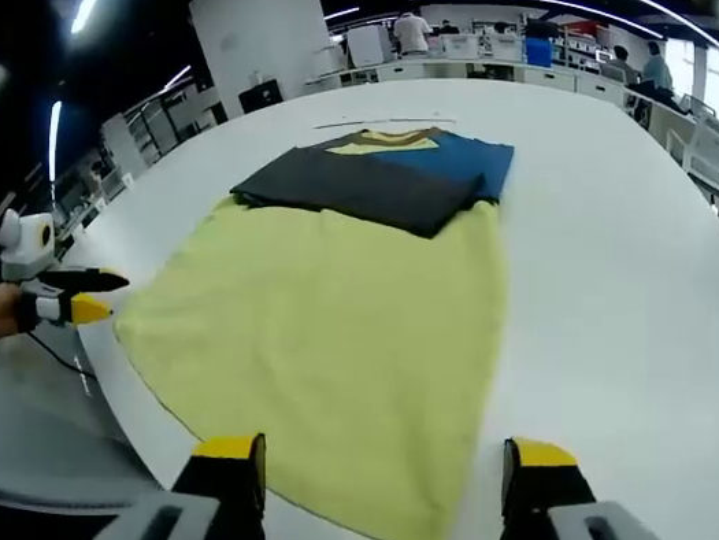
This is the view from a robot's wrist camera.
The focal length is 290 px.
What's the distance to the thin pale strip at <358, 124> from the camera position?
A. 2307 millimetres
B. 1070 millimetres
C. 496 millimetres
C.
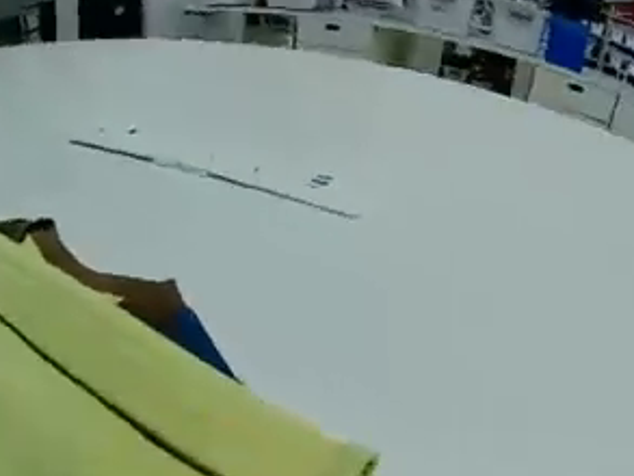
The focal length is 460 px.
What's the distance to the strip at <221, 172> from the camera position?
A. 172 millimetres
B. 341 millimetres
B.
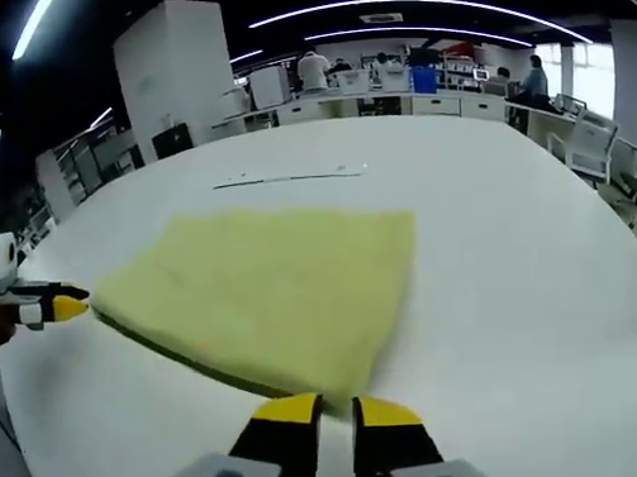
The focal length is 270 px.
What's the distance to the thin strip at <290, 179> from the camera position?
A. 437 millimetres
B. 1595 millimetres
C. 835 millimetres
A.
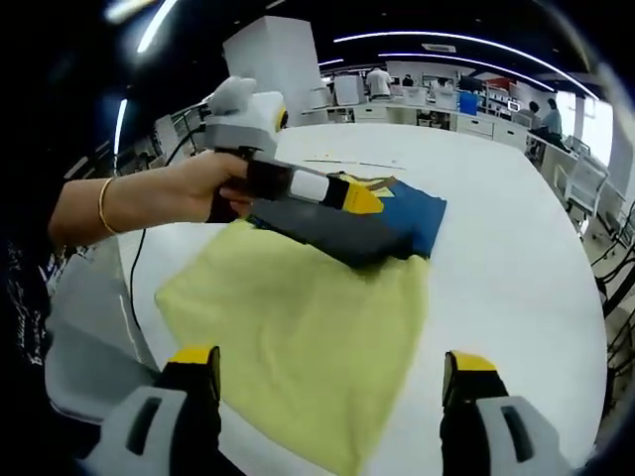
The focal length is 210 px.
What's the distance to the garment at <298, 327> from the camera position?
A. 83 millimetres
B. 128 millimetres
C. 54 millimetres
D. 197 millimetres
D.
